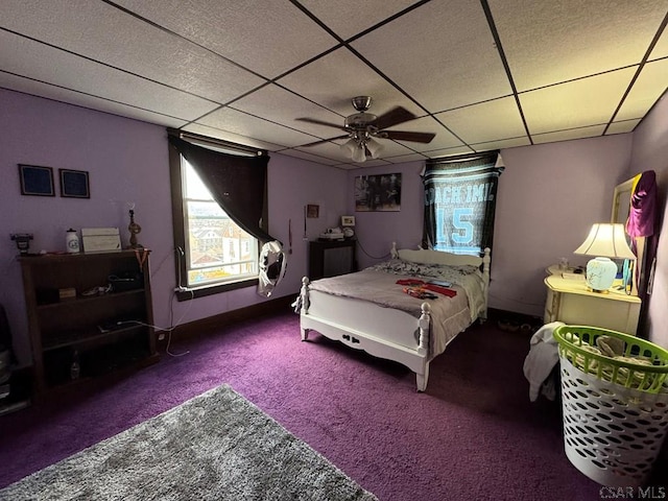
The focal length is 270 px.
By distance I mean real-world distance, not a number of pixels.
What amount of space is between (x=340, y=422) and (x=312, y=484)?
51 cm

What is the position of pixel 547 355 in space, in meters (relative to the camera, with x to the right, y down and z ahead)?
(1.55, 0.76, 1.97)

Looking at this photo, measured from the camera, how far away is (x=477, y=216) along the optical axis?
3.93m

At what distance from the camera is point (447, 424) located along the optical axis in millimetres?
1949

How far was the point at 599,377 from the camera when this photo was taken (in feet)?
4.73

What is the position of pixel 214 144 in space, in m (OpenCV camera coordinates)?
(-1.48, -1.32, 3.38)

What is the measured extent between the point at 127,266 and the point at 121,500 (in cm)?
205

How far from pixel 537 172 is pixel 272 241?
3.57m

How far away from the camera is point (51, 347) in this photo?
2.17 meters

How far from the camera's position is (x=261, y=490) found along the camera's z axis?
4.74 feet

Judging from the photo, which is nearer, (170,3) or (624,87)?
(170,3)

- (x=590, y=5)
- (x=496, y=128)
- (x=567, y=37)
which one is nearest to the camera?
(x=590, y=5)

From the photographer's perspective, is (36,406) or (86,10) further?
(36,406)

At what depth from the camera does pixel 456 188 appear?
4062mm

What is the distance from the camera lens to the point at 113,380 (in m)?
2.41

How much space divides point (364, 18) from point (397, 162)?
342 centimetres

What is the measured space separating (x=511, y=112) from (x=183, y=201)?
352 centimetres

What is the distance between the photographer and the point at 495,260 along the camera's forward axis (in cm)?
390

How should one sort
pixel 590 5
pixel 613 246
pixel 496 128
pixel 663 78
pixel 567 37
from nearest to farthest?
pixel 590 5 < pixel 567 37 < pixel 663 78 < pixel 613 246 < pixel 496 128

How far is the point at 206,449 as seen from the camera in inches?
66.9

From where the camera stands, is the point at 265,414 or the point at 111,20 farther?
the point at 265,414

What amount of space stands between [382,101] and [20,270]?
10.8ft

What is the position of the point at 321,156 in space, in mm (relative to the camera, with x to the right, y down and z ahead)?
(-186, -1462, 4219)
